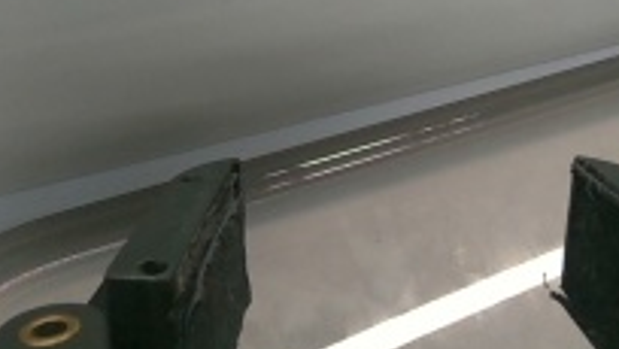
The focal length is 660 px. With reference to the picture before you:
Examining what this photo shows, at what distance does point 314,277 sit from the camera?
147 mm

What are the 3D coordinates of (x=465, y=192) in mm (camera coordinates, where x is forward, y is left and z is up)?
(166, -40, -5)

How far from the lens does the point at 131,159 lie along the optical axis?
6.09 inches

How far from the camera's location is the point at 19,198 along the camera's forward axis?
150 millimetres

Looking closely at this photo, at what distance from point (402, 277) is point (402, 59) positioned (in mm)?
53

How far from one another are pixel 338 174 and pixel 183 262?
3.79 inches

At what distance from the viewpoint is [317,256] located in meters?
0.15

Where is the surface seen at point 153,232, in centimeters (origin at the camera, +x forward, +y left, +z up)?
(7.7, 1.8, -0.7)

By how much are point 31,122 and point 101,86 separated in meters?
0.02

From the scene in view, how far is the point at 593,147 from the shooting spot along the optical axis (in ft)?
0.59

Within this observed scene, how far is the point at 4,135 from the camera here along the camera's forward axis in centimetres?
13.1

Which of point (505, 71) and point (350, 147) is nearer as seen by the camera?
point (350, 147)

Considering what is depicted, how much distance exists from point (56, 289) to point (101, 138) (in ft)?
0.11

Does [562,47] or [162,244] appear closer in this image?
[162,244]

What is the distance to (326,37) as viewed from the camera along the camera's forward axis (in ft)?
0.47

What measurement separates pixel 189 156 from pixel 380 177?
0.156ft

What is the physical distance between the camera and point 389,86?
170mm

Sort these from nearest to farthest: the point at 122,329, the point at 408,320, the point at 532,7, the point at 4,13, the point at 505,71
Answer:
the point at 122,329, the point at 4,13, the point at 408,320, the point at 532,7, the point at 505,71

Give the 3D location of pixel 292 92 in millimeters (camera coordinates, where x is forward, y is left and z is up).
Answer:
(156, 4, 19)

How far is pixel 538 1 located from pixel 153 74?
97 mm

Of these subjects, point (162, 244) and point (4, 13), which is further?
point (4, 13)

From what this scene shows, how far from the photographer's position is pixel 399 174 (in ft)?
0.55

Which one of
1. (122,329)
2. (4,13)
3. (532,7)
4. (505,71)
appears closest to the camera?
(122,329)
